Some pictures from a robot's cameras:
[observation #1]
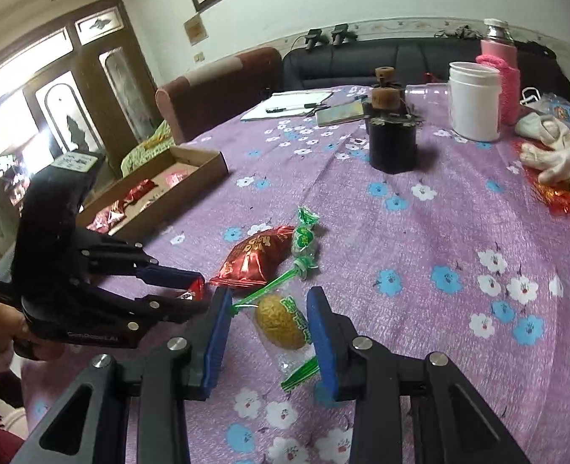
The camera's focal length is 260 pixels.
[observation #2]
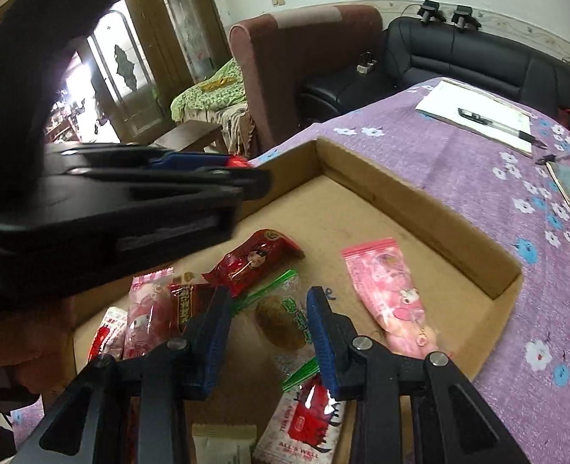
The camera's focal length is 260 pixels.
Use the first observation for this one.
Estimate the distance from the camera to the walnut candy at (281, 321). About 126 millimetres.
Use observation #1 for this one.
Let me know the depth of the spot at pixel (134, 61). About 2389 millimetres.
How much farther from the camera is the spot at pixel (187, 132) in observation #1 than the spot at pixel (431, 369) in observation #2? 1304 millimetres.
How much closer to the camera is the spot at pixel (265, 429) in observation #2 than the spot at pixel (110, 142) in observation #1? 2441 millimetres.
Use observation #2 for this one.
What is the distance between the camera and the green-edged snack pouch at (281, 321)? About 148 millimetres.
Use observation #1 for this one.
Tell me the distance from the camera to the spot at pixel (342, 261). About 207 millimetres.
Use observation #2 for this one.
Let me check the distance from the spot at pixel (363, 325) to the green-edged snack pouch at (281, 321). About 49 millimetres.
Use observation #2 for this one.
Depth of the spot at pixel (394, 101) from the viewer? About 339 millimetres.
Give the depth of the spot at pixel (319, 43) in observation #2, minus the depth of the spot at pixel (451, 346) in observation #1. 913 millimetres.
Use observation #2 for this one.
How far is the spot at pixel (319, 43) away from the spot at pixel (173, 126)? About 2193 millimetres.
